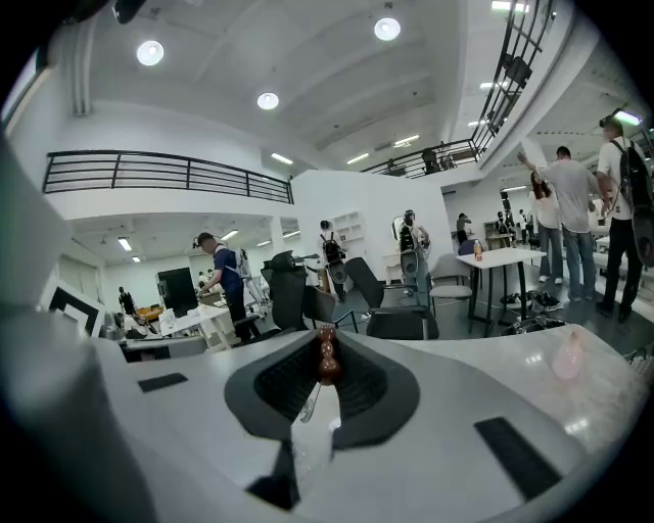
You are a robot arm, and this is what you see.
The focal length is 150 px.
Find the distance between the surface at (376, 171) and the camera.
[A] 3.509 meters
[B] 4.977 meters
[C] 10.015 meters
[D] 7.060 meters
B
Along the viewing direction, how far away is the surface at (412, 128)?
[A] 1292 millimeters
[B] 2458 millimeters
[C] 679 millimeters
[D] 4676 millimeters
D
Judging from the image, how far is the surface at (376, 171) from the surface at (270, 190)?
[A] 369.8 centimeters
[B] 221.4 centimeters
A
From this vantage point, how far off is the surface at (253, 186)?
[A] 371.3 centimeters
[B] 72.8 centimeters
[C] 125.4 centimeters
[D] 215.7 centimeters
A
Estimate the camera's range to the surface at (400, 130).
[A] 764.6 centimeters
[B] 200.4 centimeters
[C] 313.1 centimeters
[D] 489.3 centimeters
D
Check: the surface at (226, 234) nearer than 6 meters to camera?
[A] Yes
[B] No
A
